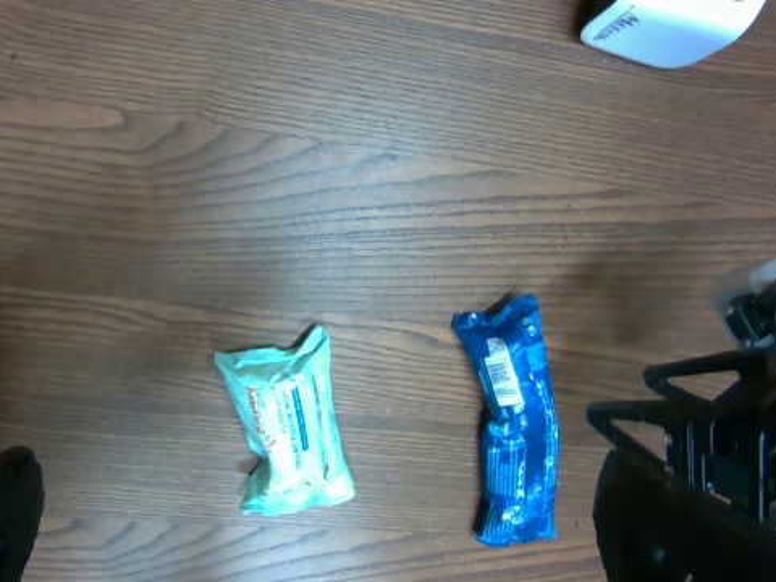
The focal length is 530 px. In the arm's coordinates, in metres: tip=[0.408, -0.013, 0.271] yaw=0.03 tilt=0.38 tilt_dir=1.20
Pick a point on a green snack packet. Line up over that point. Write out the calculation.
Green snack packet: at (278, 379)
Where the gripper would land: (250, 298)
Gap right in the picture ≈ 0.017 m
Gap up in the picture ≈ -0.051 m
Picture right, in the arm's axes = (cos(yaw), sin(yaw)) = (cos(0.03), sin(0.03)) = (1.000, 0.030)
Picture up, in the arm's axes = (-sin(yaw), cos(yaw)) = (-0.030, 1.000)
Move = gap right * picture right + gap up * picture up = 0.017 * (1.000, 0.030) + (-0.051) * (-0.030, 1.000) = (0.019, -0.050) m
Target = tip + move = (0.408, -0.013) + (0.019, -0.050) = (0.427, -0.063) m
Length of the move = sqrt(0.019^2 + (-0.050)^2) = 0.053 m
Lined up to begin with (within 0.02 m)? 0.053 >= 0.02, so no
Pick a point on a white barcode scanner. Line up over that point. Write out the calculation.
White barcode scanner: at (662, 33)
Where the gripper would land: (250, 298)
Gap right in the picture ≈ 0.266 m
Gap up in the picture ≈ 0.178 m
Picture right, in the arm's axes = (cos(yaw), sin(yaw)) = (cos(0.03), sin(0.03)) = (1.000, 0.030)
Picture up, in the arm's axes = (-sin(yaw), cos(yaw)) = (-0.030, 1.000)
Move = gap right * picture right + gap up * picture up = 0.266 * (1.000, 0.030) + 0.178 * (-0.030, 1.000) = (0.261, 0.186) m
Target = tip + move = (0.408, -0.013) + (0.261, 0.186) = (0.669, 0.173) m
Length of the move = sqrt(0.261^2 + 0.186^2) = 0.320 m
Lined up to begin with (within 0.02 m)? 0.320 >= 0.02, so no
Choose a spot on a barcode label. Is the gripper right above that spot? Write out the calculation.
Barcode label: at (497, 362)
Where the gripper would land: (250, 298)
Gap right in the picture ≈ 0.174 m
Gap up in the picture ≈ -0.045 m
Picture right, in the arm's axes = (cos(yaw), sin(yaw)) = (cos(0.03), sin(0.03)) = (1.000, 0.030)
Picture up, in the arm's axes = (-sin(yaw), cos(yaw)) = (-0.030, 1.000)
Move = gap right * picture right + gap up * picture up = 0.174 * (1.000, 0.030) + (-0.045) * (-0.030, 1.000) = (0.175, -0.040) m
Target = tip + move = (0.408, -0.013) + (0.175, -0.040) = (0.583, -0.053) m
Length of the move = sqrt(0.175^2 + (-0.040)^2) = 0.180 m
Lined up (within 0.02 m)? 0.180 >= 0.02, so no
